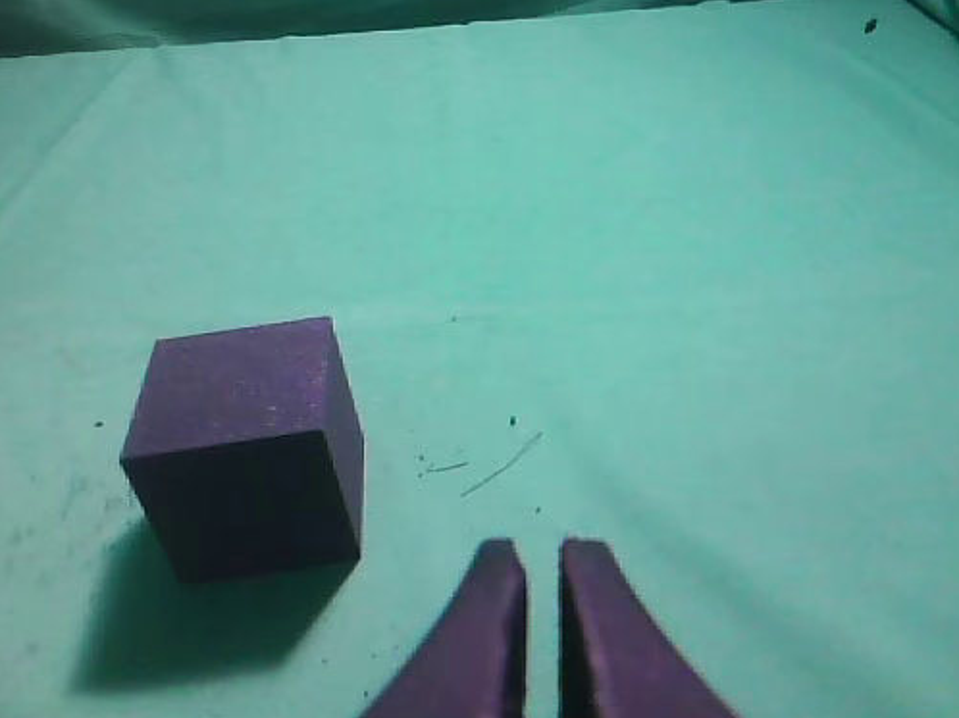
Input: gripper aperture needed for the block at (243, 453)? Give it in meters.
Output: about 0.074 meters
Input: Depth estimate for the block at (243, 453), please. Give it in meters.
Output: about 0.262 meters
